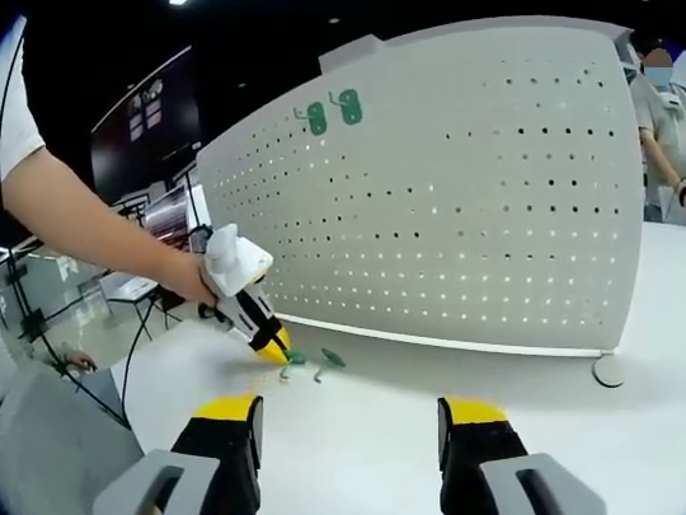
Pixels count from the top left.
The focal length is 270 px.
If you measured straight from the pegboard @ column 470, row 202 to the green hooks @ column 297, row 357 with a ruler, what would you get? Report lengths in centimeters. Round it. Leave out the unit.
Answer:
30
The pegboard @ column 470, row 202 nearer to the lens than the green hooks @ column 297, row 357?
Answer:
Yes.
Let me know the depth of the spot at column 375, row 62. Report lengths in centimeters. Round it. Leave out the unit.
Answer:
25
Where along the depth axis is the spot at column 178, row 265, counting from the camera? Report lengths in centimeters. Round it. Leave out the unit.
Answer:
30
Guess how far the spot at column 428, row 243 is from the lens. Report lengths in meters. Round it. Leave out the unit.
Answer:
0.29
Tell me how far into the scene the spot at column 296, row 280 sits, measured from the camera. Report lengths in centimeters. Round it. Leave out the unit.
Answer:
44
